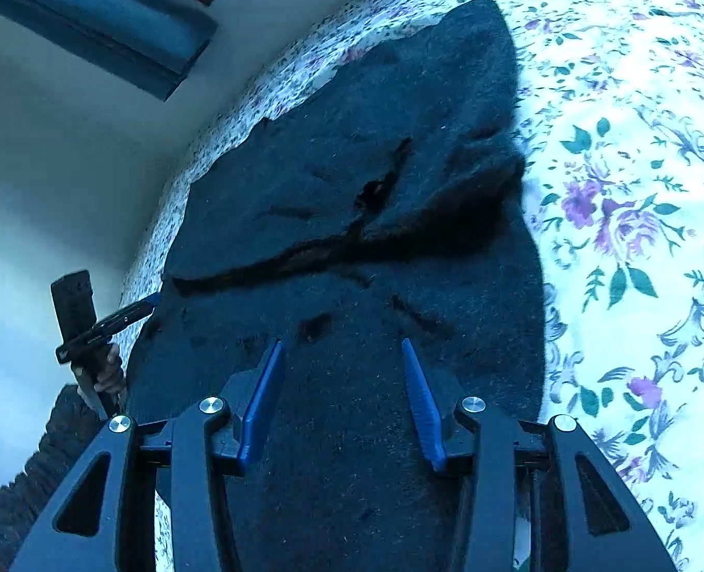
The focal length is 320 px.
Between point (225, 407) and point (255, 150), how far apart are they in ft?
1.265

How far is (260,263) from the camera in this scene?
225mm

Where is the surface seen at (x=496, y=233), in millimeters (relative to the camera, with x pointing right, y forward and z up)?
(62, 126, 22)

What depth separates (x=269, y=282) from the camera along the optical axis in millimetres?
225

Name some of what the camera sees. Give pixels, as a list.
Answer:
- floral sheet (654,189)

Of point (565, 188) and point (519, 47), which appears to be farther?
point (519, 47)

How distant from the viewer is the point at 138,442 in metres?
0.063

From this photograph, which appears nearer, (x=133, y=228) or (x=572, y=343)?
(x=572, y=343)

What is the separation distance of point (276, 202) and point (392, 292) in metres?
0.155

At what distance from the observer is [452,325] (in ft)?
0.399

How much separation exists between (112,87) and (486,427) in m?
1.304

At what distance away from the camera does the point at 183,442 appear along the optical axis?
61 millimetres

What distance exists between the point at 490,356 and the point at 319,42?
54.9cm

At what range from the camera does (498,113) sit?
13.4cm

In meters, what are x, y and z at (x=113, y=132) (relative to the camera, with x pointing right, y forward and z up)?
(-1.006, 0.948, 0.637)

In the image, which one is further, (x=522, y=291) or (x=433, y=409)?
(x=522, y=291)

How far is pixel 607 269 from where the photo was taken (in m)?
0.090

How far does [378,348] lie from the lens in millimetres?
143
